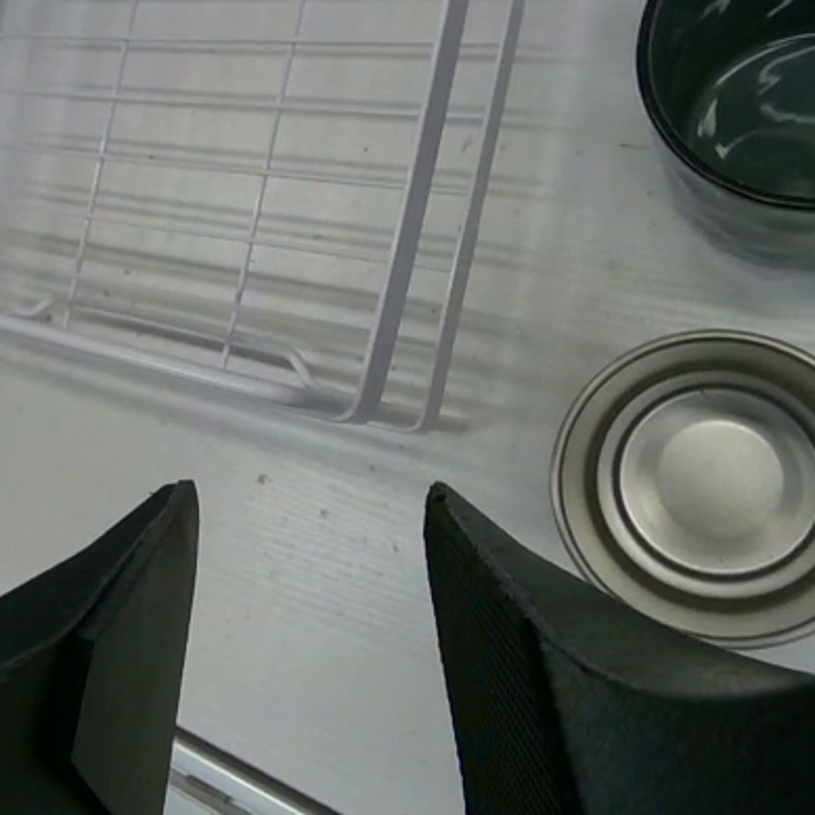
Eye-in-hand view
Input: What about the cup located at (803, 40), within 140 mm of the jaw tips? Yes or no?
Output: No
